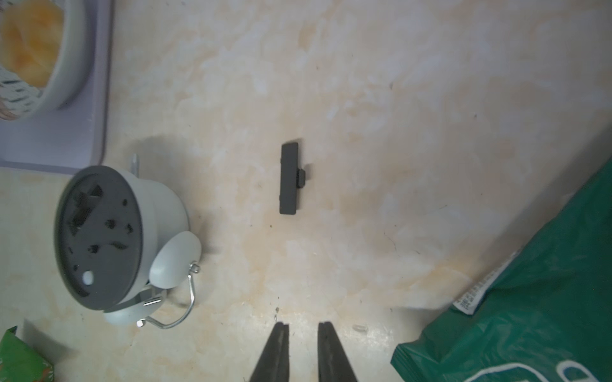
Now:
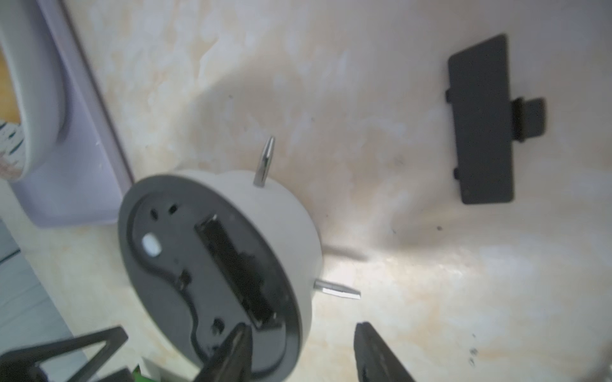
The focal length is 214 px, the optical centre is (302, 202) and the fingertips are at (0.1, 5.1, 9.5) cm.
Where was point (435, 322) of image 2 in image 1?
[261, 287]
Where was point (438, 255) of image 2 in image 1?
[268, 242]
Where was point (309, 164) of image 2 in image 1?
[218, 174]
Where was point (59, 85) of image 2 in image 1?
[82, 76]
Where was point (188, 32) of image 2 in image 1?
[179, 85]
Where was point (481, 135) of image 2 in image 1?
[287, 181]
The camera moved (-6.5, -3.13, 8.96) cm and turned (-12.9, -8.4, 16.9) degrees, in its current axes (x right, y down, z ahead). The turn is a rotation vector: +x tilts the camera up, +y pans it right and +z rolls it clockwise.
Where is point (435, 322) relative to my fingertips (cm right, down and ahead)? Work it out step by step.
In image 1: (261, 287)
Lens distortion: small
Without the rotation = (261, 287) rotated by (12.9, 8.4, -16.9) degrees = (312, 238)
Disparity in x = 312 - 435 = -123 px
Pixels from centre = 312 - 302 = 10 px
Depth = (focal length * move right - pixels from centre * move ahead) / disparity = (214 * (-6.5) - 10 * 8.96) / (-123) = (-1391 - 89.6) / (-123) = -1480.6 / (-123) = 12.0 cm
Right of the camera ~ 7.4 cm
Down from the camera ~ 6.3 cm
Offset = (right, down, depth) - fingertips = (7.4, 6.3, 12.0) - (0.1, 5.1, 9.5) = (7.3, 1.2, 2.5) cm
Between the fingers? no
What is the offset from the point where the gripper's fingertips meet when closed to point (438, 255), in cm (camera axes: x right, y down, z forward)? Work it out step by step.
In image 1: (268, 242)
Lens distortion: small
Without the rotation = (268, 242) rotated by (12.9, 8.4, -16.9) degrees = (305, 197)
Disparity in x = 305 - 438 = -133 px
Pixels from centre = 305 - 302 = 3 px
Depth = (focal length * move right - pixels from centre * move ahead) / disparity = (214 * (-6.5) - 3 * 8.96) / (-133) = (-1391 - 26.88) / (-133) = -1417.88 / (-133) = 10.7 cm
Right of the camera ~ 6.7 cm
Down from the camera ~ 2.4 cm
Offset = (right, down, depth) - fingertips = (6.7, 2.4, 10.7) - (0.1, 5.1, 9.5) = (6.6, -2.7, 1.2) cm
Between the fingers? no
